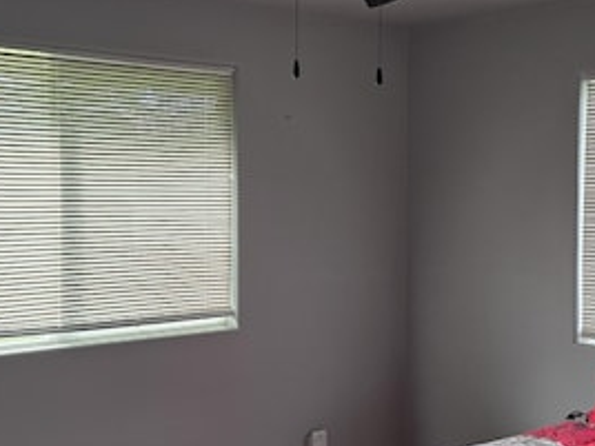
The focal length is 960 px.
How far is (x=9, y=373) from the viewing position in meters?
3.51

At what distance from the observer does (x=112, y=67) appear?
384 centimetres

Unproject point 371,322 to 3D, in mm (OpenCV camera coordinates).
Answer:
(361, 494, 4785)

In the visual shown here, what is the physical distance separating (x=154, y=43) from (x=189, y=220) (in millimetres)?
762

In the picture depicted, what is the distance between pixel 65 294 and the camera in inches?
147

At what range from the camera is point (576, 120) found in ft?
14.0

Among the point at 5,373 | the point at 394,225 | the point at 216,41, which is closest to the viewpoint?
the point at 5,373

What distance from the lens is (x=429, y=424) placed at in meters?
4.85

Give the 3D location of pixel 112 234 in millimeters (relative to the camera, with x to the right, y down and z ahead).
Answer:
(-754, 45, 3856)

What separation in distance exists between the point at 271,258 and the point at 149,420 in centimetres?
92

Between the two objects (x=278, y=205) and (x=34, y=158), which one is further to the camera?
(x=278, y=205)

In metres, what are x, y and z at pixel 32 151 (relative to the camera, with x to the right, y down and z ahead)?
(-1.01, -0.27, 3.60)

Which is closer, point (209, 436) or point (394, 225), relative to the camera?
point (209, 436)

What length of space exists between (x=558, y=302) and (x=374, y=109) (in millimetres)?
1262

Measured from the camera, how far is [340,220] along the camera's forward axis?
462 centimetres

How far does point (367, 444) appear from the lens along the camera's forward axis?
4777 millimetres

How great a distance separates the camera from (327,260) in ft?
15.0

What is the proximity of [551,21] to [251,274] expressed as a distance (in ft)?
5.63

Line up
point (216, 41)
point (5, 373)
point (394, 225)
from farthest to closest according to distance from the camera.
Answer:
point (394, 225) → point (216, 41) → point (5, 373)

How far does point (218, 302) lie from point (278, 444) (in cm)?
74

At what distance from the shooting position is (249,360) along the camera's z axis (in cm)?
428

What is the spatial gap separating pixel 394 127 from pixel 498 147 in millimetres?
563

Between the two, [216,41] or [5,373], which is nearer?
[5,373]
